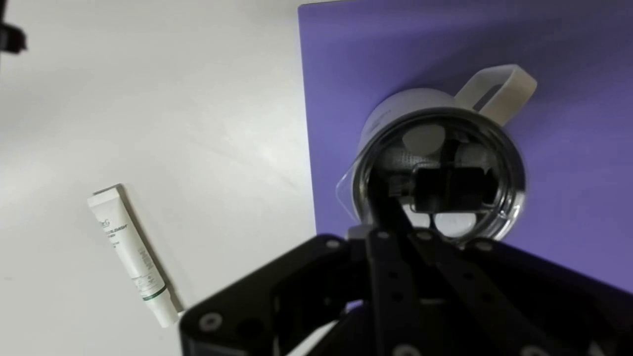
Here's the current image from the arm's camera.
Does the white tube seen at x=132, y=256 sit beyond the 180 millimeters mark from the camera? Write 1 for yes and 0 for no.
1
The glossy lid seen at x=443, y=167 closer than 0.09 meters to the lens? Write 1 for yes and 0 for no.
0
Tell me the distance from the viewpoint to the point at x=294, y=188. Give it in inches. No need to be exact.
12 inches
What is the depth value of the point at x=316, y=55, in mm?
265 millimeters
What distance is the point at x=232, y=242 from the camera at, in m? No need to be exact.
0.33 meters
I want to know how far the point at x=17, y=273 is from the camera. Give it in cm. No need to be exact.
39 centimeters
